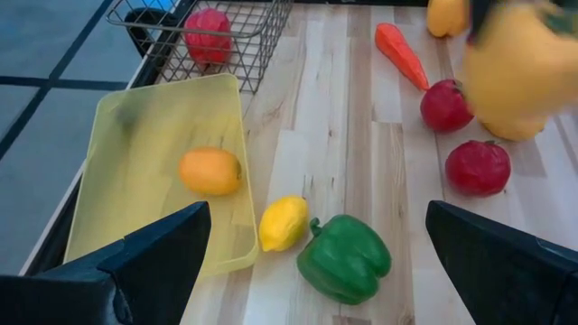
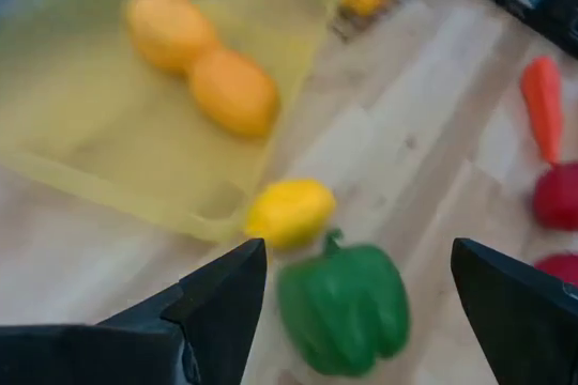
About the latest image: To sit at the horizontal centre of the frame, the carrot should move left.
